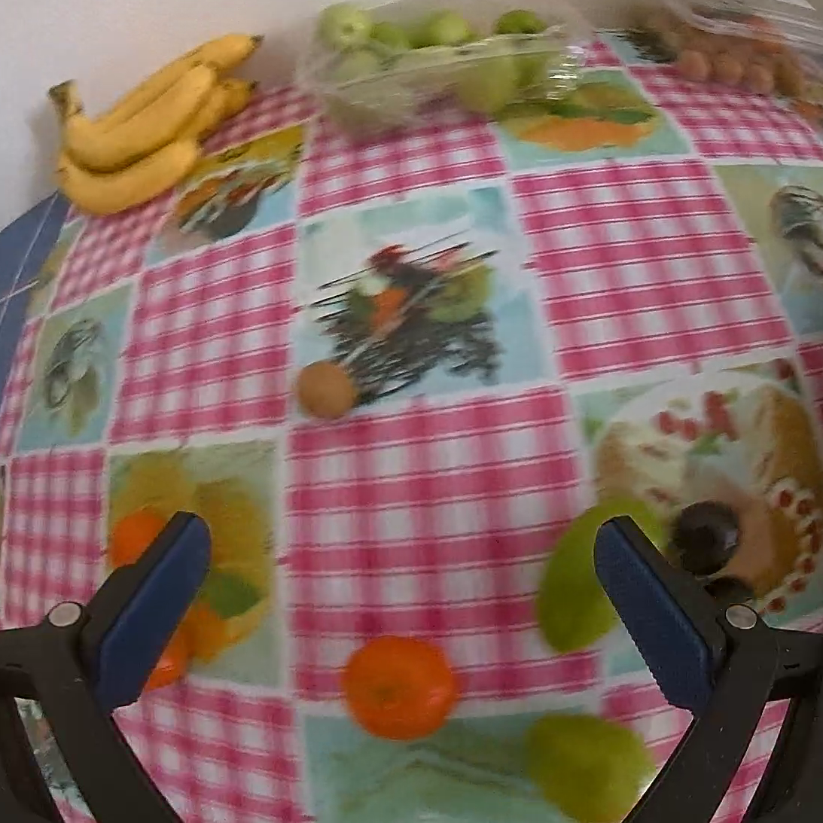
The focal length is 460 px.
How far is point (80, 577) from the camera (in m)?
0.202
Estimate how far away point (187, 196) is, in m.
0.308
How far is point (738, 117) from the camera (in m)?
0.212
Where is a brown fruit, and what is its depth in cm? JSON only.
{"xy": [325, 391], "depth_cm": 18.7}
